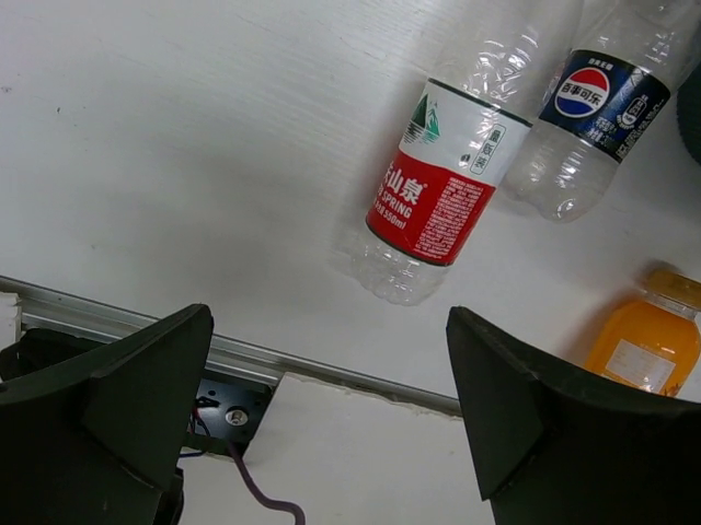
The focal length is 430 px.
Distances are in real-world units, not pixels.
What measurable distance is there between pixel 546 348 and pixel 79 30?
0.41 meters

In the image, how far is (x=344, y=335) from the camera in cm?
35.4

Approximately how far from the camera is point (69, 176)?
0.906ft

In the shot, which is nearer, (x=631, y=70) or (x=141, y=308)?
(x=631, y=70)

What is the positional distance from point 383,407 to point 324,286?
0.461ft

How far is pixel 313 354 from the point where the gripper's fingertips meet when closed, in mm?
222

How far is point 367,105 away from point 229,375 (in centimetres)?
24.6

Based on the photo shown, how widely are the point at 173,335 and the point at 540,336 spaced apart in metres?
0.33

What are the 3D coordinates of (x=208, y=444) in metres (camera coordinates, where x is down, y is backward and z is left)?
(0.170, -0.409, 0.128)

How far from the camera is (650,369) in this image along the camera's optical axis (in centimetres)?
31.0

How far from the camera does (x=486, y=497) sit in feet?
0.36

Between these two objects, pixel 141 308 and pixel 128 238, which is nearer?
pixel 128 238

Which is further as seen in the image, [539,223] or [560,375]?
[539,223]

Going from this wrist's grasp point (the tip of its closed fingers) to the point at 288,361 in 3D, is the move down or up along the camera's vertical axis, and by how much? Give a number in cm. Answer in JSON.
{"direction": "down", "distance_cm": 6.4}

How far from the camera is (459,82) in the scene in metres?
0.26

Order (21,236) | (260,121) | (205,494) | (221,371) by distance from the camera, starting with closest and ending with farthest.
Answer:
(260,121)
(21,236)
(221,371)
(205,494)

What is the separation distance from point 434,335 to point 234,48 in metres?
0.26

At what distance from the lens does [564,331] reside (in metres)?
0.37

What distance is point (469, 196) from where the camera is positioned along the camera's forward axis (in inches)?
9.23

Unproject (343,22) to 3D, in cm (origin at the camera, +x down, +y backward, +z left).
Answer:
(-13.9, -24.2, -0.1)

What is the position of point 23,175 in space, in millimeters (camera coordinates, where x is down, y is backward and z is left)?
(-59, -274, 205)

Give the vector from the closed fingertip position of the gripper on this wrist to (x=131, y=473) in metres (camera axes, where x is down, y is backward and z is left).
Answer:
(0.030, 0.053, 0.042)

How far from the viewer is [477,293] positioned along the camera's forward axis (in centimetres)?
34.1

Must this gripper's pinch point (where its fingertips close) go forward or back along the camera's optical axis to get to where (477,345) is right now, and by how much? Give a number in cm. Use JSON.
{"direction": "back", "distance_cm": 3.3}

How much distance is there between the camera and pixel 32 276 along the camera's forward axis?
310mm

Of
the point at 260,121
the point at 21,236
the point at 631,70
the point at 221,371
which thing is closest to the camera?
the point at 631,70
